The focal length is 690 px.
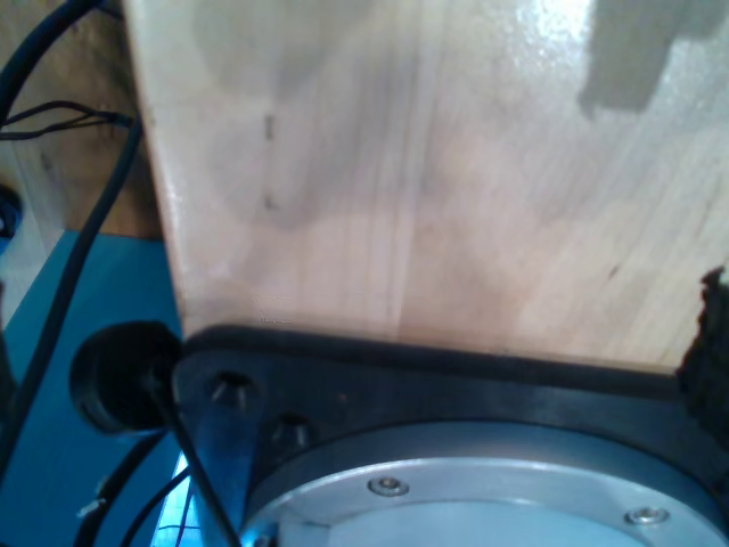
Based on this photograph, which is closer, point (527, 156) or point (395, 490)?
point (527, 156)

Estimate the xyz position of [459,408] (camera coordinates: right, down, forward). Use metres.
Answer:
(0.019, 0.026, 0.138)

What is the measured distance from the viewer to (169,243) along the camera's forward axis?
12.3cm

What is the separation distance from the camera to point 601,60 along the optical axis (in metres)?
0.093

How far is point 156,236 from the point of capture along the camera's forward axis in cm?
129.5

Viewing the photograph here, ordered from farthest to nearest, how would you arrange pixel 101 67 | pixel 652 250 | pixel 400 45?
pixel 101 67 > pixel 652 250 > pixel 400 45

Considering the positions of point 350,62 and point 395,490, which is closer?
point 350,62

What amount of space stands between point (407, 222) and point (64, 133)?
3.914ft

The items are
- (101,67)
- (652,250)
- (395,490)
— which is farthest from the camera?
(101,67)

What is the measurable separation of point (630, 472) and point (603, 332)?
30mm

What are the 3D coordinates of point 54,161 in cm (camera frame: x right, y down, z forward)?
(-53.4, -20.2, 121.4)

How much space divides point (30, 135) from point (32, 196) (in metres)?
0.143

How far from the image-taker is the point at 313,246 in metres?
0.120

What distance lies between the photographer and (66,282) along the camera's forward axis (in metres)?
1.222

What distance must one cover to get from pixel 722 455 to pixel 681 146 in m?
0.073

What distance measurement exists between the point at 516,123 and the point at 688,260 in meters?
0.040

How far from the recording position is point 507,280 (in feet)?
0.400

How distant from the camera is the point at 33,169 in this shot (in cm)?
123.1

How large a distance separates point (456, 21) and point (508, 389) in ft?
0.234

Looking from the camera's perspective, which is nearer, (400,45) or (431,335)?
(400,45)

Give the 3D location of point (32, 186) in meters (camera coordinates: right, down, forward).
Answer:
(-0.593, -0.165, 1.260)

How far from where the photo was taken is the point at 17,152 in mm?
1210

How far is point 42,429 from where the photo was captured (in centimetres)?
101.9
